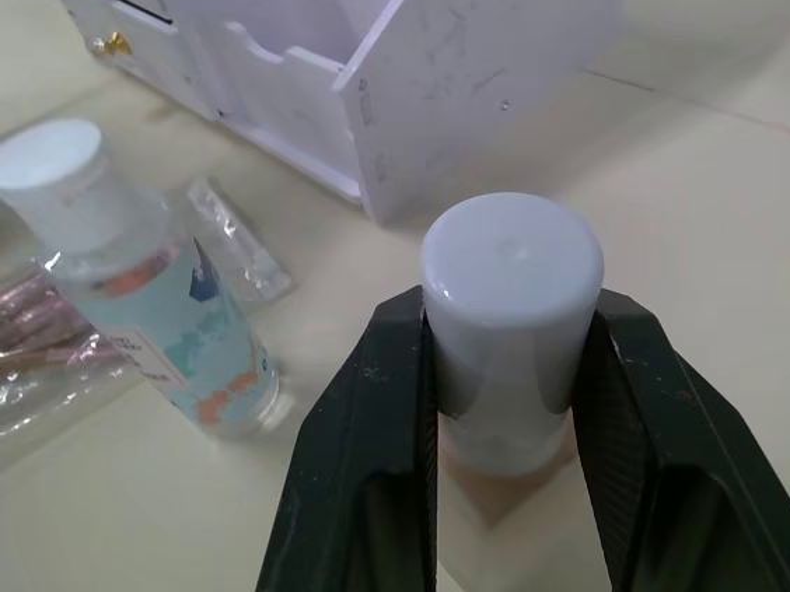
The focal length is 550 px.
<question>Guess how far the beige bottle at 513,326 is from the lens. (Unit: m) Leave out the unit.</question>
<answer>0.069</answer>
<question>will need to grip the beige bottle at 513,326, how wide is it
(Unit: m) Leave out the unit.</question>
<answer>0.021</answer>
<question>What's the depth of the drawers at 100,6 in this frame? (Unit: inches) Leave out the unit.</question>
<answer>10.8</answer>
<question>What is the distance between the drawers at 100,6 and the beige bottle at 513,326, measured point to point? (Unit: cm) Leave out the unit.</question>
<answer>30.7</answer>
